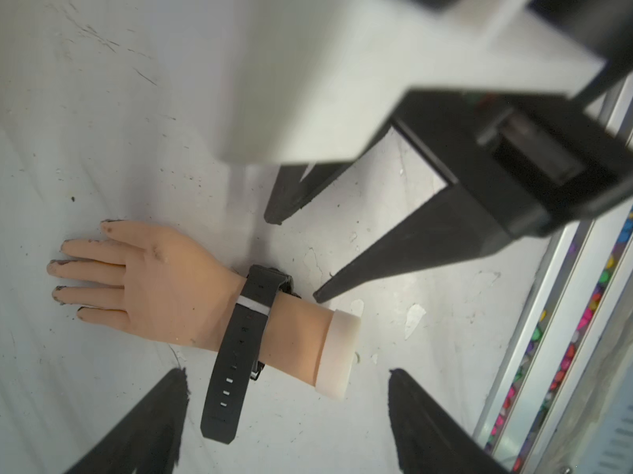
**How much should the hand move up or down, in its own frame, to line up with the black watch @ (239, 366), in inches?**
Down: 1.7 inches

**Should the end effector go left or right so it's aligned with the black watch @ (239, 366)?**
Left

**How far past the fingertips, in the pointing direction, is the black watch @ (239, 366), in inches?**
Approximately 1.6 inches

